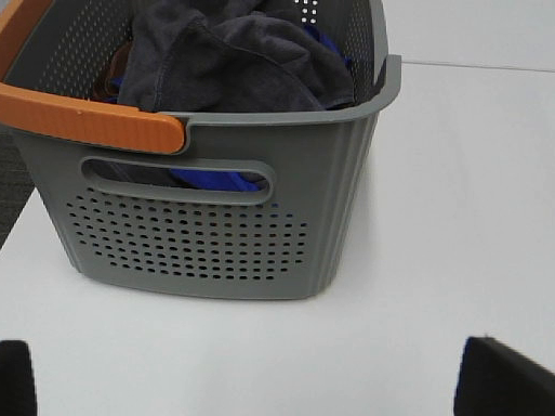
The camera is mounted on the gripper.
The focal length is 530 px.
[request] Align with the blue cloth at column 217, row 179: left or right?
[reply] left
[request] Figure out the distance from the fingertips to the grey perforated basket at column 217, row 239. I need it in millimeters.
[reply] about 255 mm
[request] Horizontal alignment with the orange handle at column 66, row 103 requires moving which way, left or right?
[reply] left
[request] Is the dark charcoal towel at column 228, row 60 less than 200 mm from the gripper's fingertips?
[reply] no
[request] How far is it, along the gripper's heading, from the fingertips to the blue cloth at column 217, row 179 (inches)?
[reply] about 13 in
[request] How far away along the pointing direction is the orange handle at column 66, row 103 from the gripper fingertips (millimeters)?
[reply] about 202 mm
